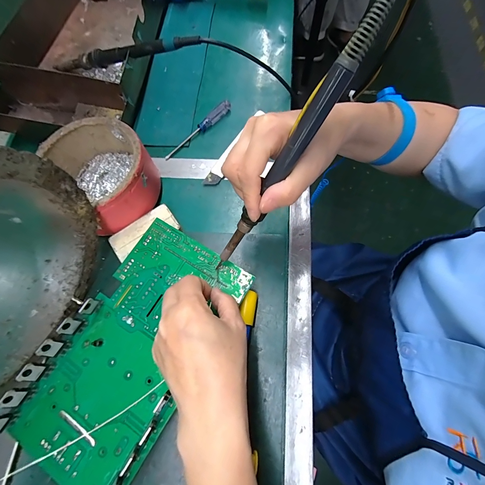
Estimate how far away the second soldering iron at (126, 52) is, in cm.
35.9
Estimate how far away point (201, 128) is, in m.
0.357
